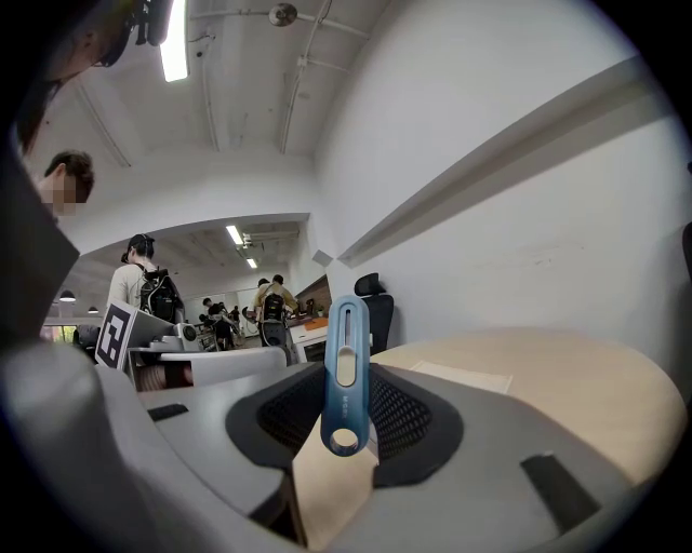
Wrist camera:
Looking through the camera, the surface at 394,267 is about 1222 mm away.
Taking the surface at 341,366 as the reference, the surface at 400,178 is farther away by 705 mm.
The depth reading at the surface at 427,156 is 611 mm.
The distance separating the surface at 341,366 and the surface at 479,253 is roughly 842 mm.
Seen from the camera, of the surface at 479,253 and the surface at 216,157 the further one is the surface at 216,157.
